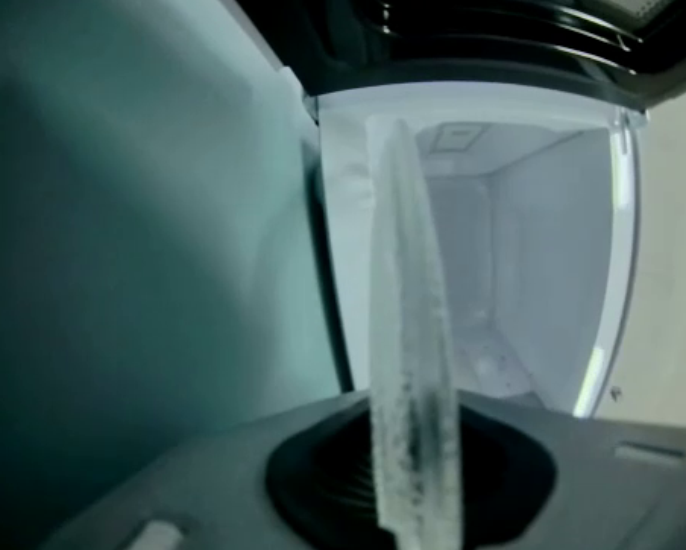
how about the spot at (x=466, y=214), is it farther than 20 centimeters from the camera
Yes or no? yes
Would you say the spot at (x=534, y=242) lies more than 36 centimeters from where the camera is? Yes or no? no
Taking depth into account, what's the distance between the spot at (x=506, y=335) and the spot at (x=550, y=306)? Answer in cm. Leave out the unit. 13.7
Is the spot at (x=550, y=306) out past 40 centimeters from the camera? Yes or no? no
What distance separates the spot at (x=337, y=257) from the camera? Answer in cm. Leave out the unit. 16.9
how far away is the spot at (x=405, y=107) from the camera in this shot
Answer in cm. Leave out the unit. 11.9
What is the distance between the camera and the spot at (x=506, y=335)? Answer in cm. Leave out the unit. 30.4
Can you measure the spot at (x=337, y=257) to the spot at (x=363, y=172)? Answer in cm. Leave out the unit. 6.2
